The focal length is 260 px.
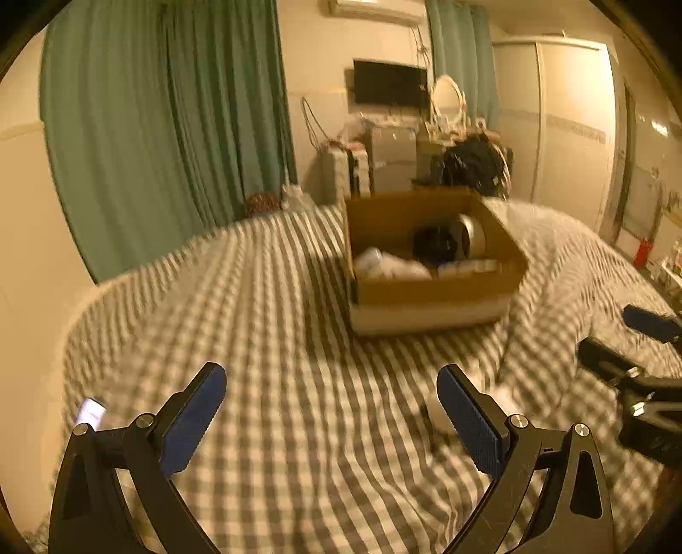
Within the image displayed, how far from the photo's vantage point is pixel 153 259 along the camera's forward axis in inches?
43.43

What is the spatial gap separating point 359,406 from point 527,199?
9.903 feet

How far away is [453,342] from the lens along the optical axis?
30.6 cm

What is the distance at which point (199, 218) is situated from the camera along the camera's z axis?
199.3 centimetres

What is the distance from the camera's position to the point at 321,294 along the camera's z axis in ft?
1.178

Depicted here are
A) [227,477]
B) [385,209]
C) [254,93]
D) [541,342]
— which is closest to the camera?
[227,477]

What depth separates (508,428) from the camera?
0.062 m

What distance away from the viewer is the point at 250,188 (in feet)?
7.152

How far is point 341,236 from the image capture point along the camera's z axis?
476 mm

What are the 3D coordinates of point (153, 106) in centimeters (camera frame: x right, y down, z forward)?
(-116.3, -121.6, 109.4)

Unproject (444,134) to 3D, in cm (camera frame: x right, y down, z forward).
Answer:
(104.4, -145.2, 193.0)

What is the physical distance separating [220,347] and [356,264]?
0.234m

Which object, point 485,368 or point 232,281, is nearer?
point 485,368

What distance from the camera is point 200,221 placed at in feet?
6.619

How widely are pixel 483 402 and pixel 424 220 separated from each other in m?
0.378

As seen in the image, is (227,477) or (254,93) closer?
(227,477)

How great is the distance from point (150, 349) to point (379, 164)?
6.622 ft

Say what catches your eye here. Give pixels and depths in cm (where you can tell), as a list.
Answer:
- wall TV (390,83): 172.7 cm
- bed (264,341): 26.2 cm
- wardrobe (571,123)
- mirror (447,98)
- open cardboard box (430,294): 26.1 cm
